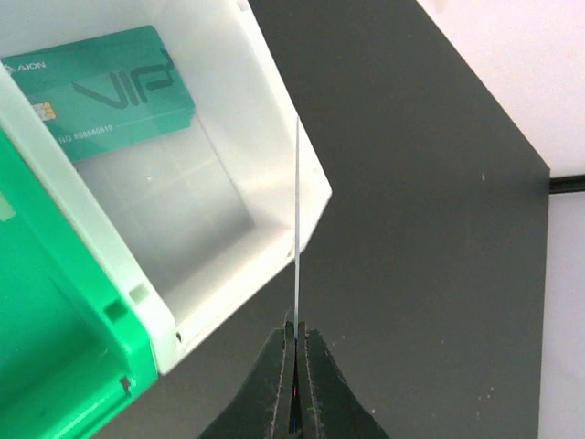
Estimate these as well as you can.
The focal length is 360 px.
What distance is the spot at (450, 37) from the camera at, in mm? Depth: 469 mm.
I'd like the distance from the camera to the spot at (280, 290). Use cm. Depth: 27.7 cm.
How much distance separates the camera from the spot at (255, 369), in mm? The camera is 68 mm from the spot at (255, 369).
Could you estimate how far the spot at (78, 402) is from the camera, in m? It's roughly 0.153 m from the lens.
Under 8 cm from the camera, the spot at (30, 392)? no
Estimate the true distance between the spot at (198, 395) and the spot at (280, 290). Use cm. It comes to 9.1 cm.
